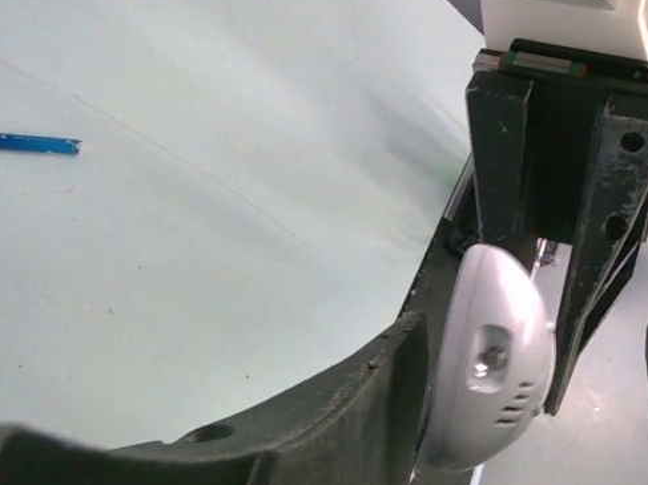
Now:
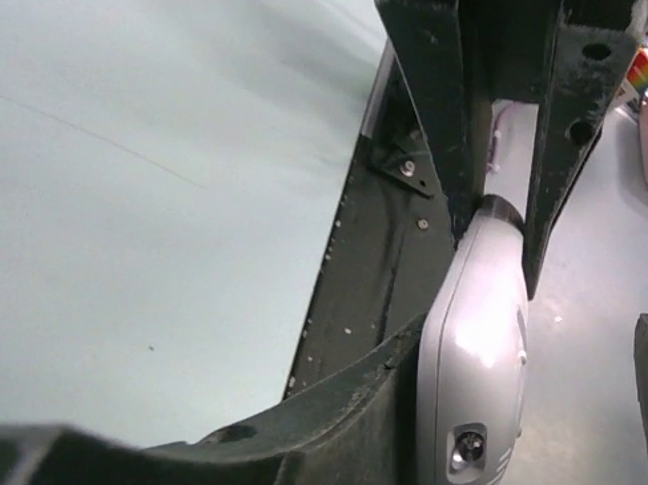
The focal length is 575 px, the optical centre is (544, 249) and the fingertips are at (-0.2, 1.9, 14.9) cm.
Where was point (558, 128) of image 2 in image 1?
[596, 221]
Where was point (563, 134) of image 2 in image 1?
[600, 228]
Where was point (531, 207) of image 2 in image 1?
[564, 303]
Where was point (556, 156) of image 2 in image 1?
[593, 250]
